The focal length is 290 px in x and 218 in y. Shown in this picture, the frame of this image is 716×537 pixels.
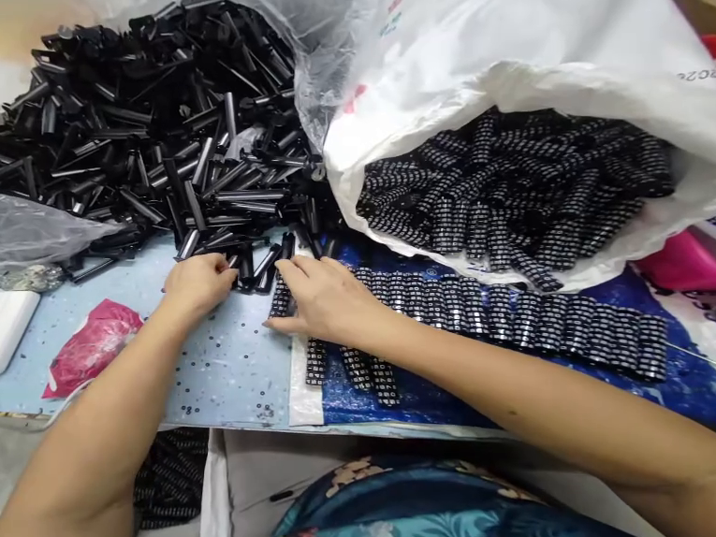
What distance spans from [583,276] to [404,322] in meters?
0.291

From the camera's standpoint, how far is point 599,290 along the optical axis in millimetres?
487

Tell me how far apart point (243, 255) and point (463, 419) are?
0.359 meters

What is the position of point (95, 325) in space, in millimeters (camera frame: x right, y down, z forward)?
(-305, 90, 271)

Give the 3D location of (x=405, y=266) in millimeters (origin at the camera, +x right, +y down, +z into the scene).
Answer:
(62, -5, 460)

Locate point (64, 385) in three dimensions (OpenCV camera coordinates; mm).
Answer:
(-310, 171, 233)

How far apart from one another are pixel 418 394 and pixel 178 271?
0.328 meters

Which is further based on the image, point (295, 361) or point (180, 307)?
point (295, 361)

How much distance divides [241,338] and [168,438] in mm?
619

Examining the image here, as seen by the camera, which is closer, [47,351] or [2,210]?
[2,210]

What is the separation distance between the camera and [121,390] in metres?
0.193

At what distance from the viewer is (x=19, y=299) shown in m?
0.290

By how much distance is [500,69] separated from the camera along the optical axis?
312mm

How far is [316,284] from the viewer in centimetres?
29.7

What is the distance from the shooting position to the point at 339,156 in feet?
1.309

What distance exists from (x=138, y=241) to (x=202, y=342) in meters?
0.227

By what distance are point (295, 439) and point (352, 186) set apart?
0.416 meters

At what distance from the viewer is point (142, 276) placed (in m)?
0.365

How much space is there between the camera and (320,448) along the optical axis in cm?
36.7

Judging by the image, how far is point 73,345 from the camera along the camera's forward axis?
25.6 cm

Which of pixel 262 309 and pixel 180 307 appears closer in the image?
pixel 180 307
